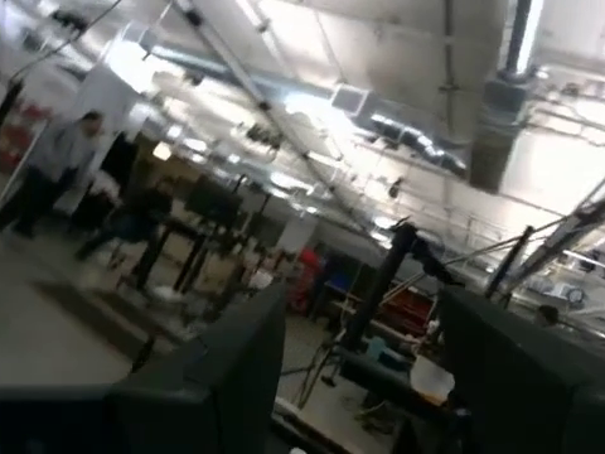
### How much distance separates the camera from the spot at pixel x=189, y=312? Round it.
about 3.33 m

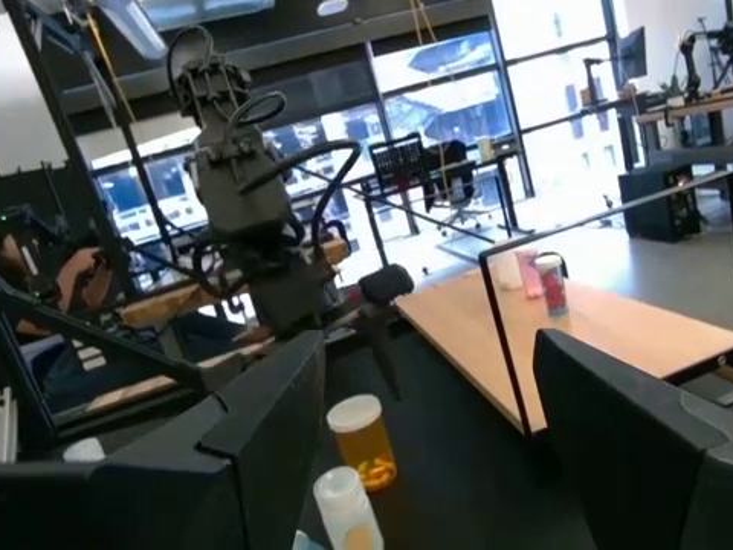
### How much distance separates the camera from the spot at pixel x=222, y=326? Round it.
about 1.65 m

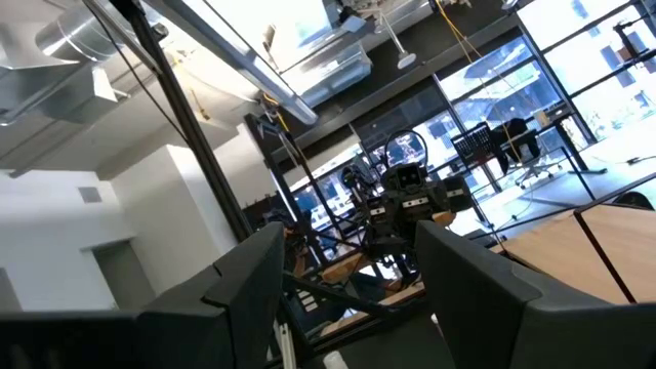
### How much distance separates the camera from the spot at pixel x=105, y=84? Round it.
about 2.47 m

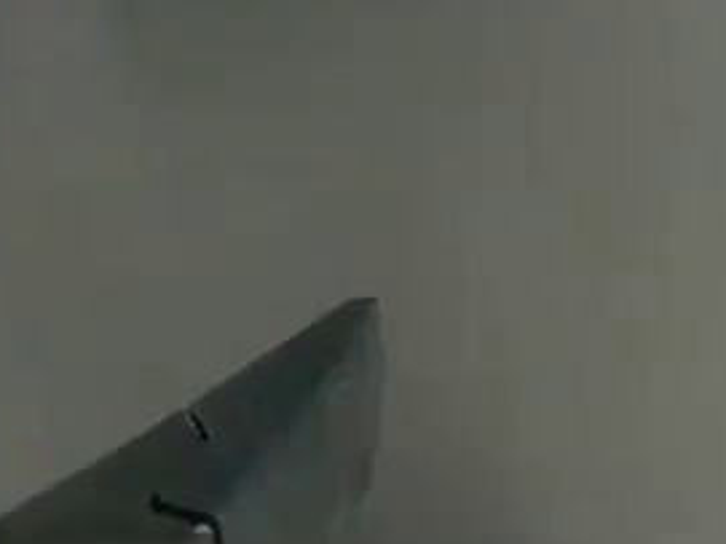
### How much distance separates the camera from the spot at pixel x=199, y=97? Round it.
about 0.23 m

